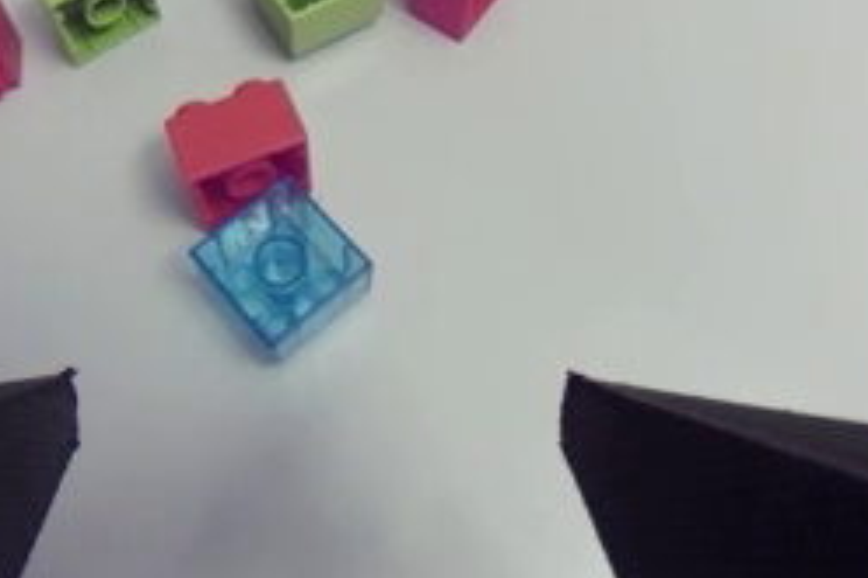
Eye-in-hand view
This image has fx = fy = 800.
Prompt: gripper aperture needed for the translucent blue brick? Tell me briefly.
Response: Around 31 mm, I'd say.

